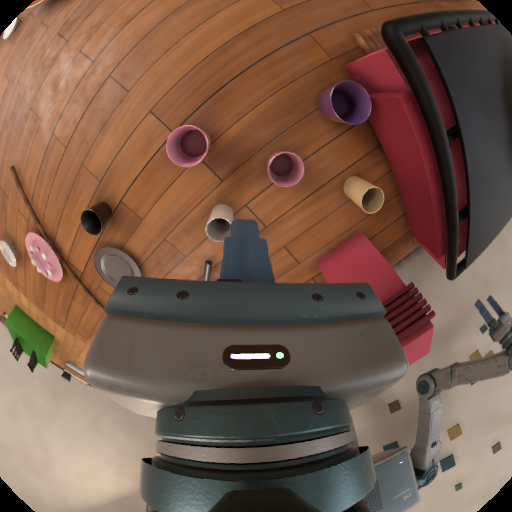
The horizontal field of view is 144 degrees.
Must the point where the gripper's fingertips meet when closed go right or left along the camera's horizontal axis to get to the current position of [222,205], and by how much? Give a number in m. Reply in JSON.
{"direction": "left", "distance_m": 0.049}

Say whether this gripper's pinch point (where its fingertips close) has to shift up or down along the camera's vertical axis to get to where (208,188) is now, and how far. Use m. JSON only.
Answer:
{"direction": "up", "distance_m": 0.096}

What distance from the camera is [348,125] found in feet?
0.901

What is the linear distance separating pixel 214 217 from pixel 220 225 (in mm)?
63

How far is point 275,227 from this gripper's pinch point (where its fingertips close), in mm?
232

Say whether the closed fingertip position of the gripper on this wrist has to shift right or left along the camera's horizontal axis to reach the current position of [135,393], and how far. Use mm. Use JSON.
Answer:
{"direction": "left", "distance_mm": 23}

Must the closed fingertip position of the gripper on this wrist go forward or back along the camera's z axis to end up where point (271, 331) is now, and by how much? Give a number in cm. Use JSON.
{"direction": "back", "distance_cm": 10.2}

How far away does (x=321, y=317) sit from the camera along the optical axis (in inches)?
2.63

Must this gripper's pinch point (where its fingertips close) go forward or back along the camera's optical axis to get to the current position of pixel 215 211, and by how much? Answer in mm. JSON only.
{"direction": "forward", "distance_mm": 164}

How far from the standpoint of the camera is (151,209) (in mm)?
344

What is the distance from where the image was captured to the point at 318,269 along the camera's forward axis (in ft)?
1.500

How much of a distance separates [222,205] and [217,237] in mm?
59

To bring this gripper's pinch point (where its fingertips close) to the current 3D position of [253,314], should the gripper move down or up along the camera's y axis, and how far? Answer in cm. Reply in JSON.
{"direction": "down", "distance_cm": 4.0}

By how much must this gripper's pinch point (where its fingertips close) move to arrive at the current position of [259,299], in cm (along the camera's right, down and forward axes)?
(1.1, 3.6, -9.0)

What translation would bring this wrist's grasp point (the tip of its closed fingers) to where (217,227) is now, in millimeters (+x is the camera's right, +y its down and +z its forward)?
(-59, -30, 196)

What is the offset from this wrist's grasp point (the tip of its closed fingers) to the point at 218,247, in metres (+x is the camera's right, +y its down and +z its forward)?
(-0.066, 0.004, 0.242)

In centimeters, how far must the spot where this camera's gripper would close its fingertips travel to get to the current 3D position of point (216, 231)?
19.5

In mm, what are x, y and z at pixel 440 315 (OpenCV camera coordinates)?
(1203, 388, 902)

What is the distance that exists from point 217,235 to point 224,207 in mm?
50

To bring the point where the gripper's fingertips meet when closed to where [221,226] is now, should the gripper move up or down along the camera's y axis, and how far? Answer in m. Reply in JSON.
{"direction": "up", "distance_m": 0.033}
